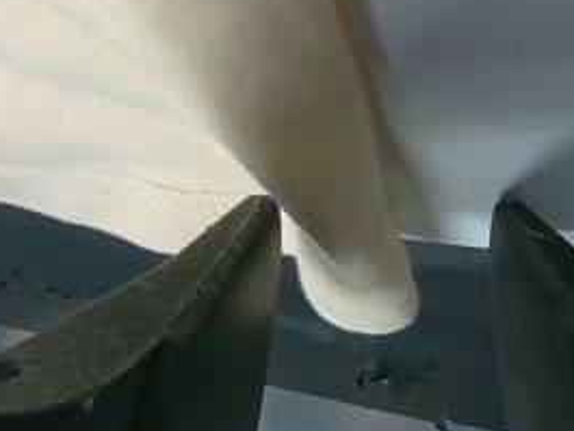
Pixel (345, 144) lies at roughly 125 millimetres from the camera.
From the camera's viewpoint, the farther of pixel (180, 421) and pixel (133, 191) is pixel (133, 191).
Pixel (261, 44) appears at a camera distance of 105 millimetres.
